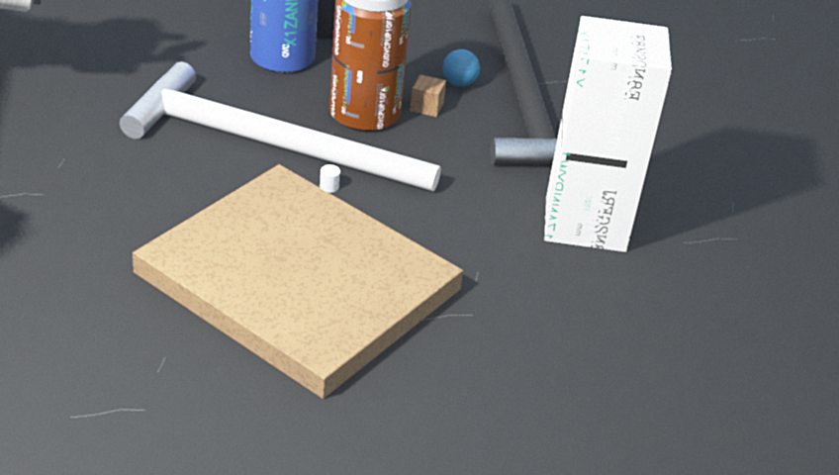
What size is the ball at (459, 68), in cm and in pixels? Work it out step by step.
Physical span ~ 3.7 cm
Endpoints: (448, 80), (473, 55)
Span in pixels = sqrt((473 - 448)**2 + (80 - 55)**2) = 35 px
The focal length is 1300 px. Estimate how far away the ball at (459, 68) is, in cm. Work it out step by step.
Distance = focal length * physical span / span in pixels = 1300 * 3.7 / 35 = 137.4 cm
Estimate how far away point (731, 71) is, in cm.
148.7
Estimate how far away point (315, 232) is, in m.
1.156
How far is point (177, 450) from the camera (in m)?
0.977
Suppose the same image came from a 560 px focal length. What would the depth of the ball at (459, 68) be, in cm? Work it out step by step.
Distance = focal length * physical span / span in pixels = 560 * 3.7 / 35 = 59.2 cm
